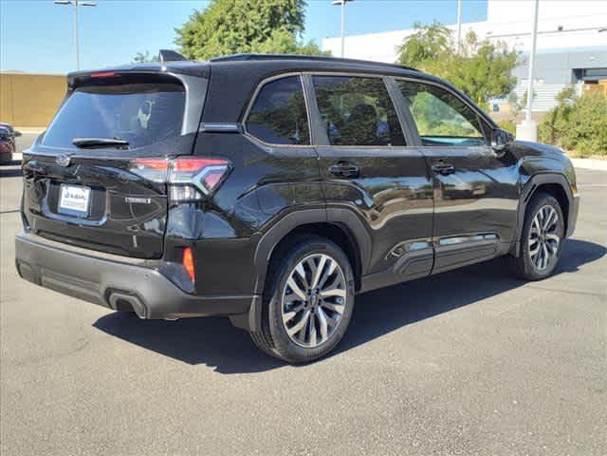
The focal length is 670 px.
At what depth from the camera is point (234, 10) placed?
42.5m

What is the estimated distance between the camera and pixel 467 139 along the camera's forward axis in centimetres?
544

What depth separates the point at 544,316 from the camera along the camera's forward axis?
16.8 ft

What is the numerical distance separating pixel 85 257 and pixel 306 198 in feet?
4.29

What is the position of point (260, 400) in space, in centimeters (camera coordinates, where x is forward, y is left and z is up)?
(369, 24, -94)

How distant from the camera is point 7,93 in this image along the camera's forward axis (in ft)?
134

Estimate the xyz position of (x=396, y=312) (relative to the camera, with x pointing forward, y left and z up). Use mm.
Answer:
(5289, -733, -659)

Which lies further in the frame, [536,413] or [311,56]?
[311,56]

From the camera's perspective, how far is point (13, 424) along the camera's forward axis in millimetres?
3445

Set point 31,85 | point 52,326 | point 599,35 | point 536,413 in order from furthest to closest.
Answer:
point 599,35, point 31,85, point 52,326, point 536,413

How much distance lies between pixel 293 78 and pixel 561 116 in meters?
19.4

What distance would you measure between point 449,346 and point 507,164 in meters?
1.79

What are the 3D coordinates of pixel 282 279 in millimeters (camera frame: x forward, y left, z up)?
(3928, 124, -301)

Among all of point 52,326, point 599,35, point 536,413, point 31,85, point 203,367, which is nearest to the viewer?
point 536,413

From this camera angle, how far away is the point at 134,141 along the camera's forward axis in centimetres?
371

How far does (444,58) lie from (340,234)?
23900mm

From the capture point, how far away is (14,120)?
136ft

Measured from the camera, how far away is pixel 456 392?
12.3 feet

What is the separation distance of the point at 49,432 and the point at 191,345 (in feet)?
4.35

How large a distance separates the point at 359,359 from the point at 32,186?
235 cm

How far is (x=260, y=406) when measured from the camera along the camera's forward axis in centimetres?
362

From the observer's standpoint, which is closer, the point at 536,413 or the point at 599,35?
the point at 536,413
